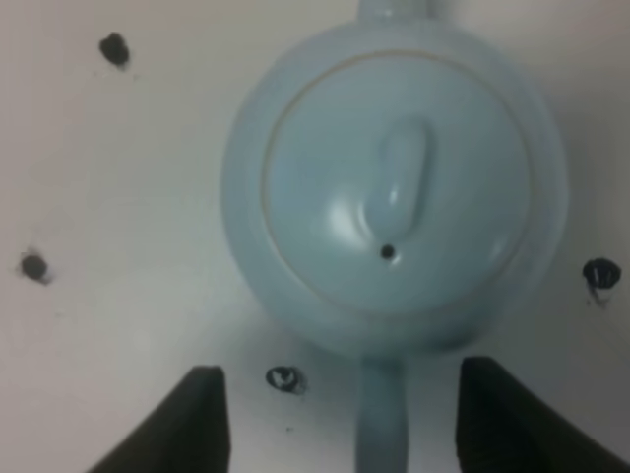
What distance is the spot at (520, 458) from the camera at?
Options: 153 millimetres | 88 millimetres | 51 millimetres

88 millimetres

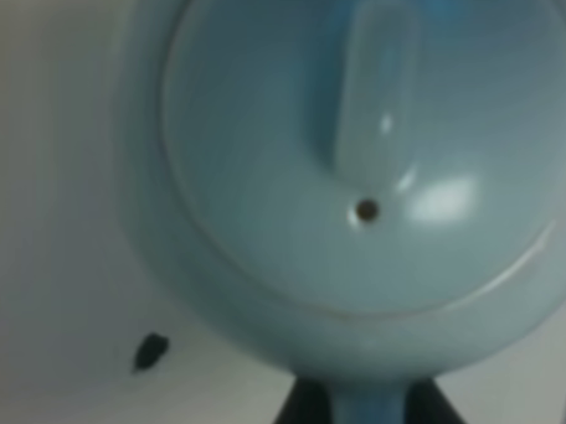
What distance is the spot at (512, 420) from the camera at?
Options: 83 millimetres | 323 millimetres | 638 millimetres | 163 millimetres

323 millimetres

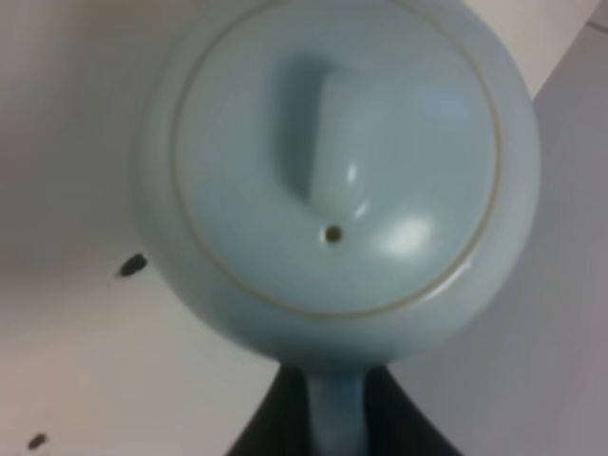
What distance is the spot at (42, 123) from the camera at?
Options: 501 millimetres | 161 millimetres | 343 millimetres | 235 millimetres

161 millimetres

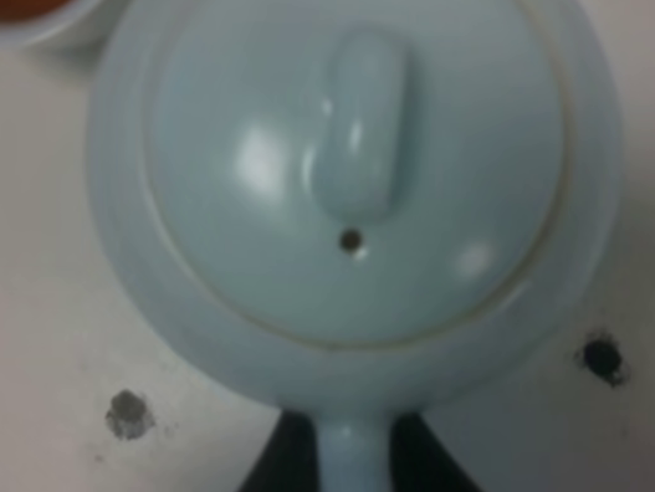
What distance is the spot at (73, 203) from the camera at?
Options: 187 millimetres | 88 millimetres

187 millimetres

